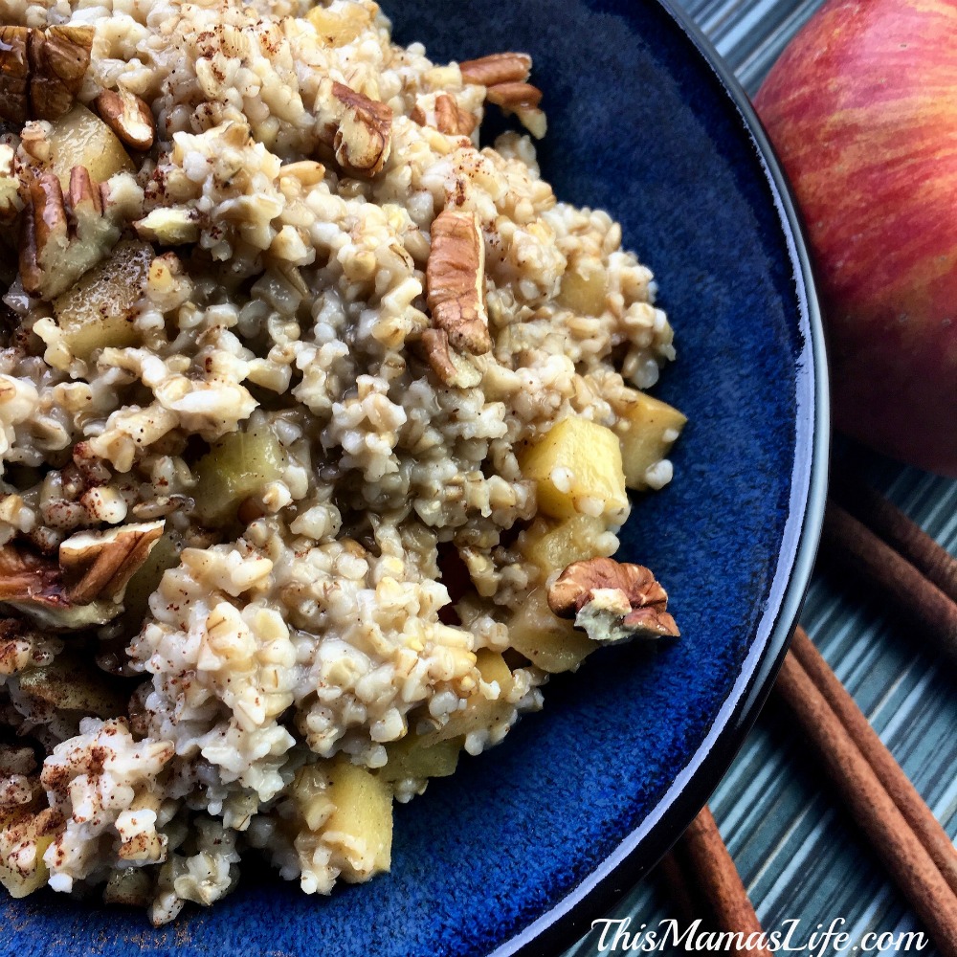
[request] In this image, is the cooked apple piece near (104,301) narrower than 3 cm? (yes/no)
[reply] Yes
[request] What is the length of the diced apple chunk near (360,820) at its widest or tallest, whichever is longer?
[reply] 1.7 cm
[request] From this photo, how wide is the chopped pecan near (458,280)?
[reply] 0.9 cm
